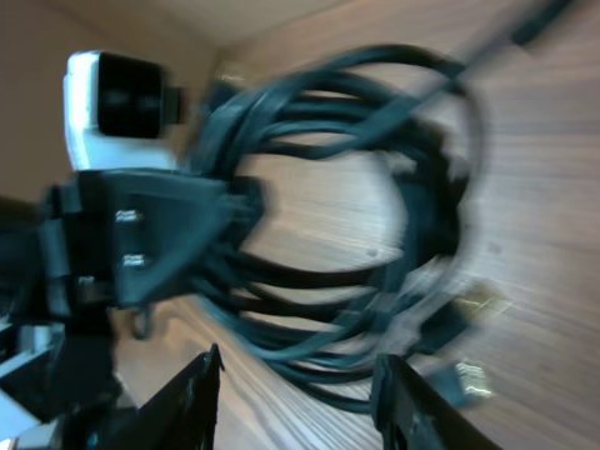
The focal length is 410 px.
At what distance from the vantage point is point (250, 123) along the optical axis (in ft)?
0.51

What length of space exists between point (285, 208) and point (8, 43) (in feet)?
2.04

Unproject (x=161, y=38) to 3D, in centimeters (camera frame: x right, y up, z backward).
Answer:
(-30.4, 41.2, -88.8)

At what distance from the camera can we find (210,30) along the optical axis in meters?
0.90

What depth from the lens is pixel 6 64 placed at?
0.75m

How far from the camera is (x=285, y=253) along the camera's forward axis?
0.59 metres

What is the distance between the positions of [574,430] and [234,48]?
89.7 centimetres

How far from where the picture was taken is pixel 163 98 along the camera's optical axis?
0.22 meters

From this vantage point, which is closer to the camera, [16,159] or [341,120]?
[341,120]

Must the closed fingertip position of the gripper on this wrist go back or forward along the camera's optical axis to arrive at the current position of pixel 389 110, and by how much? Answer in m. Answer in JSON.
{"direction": "forward", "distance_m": 0.043}

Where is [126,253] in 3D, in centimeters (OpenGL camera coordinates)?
(-8.0, -1.3, -18.7)

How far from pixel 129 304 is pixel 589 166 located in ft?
1.19

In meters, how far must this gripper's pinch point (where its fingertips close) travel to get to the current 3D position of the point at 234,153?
0.10

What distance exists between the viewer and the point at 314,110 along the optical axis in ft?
0.48

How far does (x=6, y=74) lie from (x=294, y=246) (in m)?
0.65

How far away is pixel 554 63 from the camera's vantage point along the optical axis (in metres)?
0.38

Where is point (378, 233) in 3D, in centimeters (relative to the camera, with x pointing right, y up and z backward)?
(9.1, -1.0, -47.5)

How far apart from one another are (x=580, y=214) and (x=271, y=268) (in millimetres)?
287

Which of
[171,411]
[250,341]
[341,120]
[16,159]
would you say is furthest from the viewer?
[16,159]

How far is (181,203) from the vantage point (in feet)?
0.54

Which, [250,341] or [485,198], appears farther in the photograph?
[485,198]

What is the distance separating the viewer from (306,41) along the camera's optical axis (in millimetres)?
701

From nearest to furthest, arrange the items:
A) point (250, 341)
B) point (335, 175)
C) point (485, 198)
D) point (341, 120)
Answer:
point (341, 120)
point (250, 341)
point (485, 198)
point (335, 175)

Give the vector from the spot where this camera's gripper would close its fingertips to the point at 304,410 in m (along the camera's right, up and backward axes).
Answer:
(0.005, -0.186, -0.387)

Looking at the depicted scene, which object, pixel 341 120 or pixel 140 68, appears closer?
pixel 341 120

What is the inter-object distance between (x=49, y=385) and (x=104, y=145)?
6.45 inches

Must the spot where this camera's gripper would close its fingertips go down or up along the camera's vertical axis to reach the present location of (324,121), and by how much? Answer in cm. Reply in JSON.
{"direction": "up", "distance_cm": 7.2}
